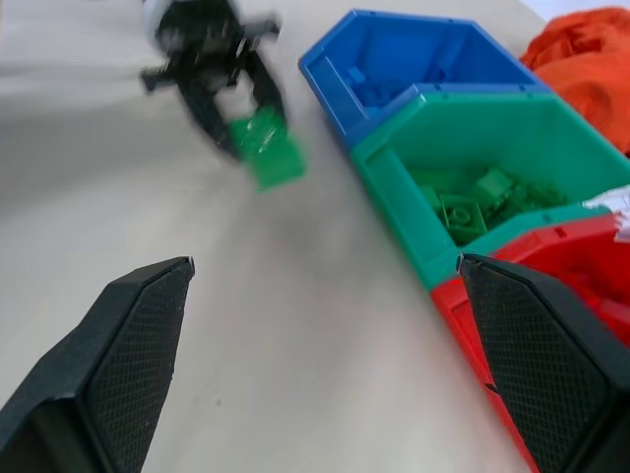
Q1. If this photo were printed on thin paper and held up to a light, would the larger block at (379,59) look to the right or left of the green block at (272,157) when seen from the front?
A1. right

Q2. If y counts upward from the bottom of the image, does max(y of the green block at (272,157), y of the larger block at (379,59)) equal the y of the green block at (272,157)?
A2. no

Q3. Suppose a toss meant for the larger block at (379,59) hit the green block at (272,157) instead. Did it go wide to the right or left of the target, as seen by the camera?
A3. left

